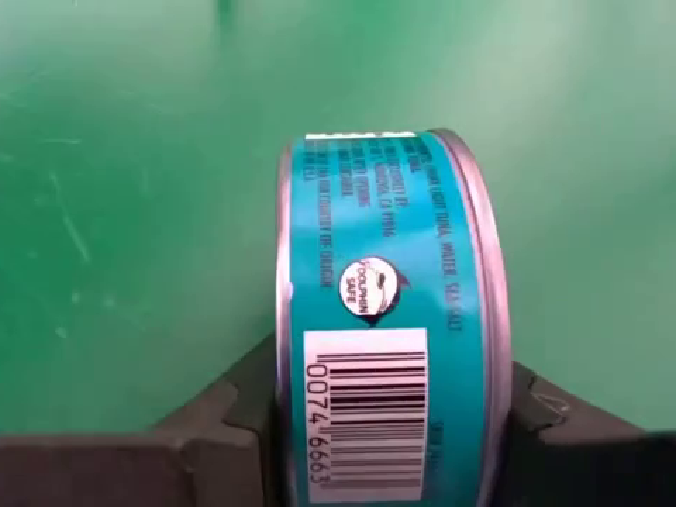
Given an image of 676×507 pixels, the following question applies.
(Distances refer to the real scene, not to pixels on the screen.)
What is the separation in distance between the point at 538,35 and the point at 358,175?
0.174 meters

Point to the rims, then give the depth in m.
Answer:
(497, 351), 0.064 m

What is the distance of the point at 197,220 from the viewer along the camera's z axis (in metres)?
0.150

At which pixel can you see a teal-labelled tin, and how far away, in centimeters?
(383,324), 6.4 centimeters

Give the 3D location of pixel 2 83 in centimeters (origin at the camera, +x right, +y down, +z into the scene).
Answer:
(-11.6, -5.9, 15.3)

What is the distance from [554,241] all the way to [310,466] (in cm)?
14.1

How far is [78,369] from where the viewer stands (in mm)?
129

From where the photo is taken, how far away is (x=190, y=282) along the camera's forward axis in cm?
14.4

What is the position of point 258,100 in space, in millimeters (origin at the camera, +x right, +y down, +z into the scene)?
(-30, -57, 169)

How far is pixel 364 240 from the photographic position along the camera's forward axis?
0.067 metres

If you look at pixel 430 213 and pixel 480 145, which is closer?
pixel 430 213

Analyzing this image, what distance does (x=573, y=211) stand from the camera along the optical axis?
0.178m

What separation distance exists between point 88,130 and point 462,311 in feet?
0.476

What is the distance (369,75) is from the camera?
0.181m

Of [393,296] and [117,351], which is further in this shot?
[117,351]

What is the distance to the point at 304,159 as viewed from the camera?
79 mm

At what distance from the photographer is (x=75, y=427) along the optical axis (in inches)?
4.88

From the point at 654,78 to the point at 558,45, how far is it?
0.046 m

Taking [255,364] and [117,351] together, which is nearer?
[255,364]
